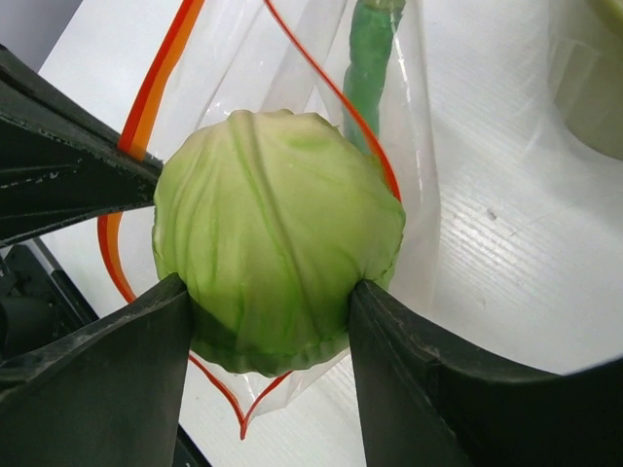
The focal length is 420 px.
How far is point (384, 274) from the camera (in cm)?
14.3
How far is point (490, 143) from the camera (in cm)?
30.0
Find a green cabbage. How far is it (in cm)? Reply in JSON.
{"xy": [279, 213], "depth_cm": 12.5}
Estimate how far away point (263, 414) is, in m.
0.345
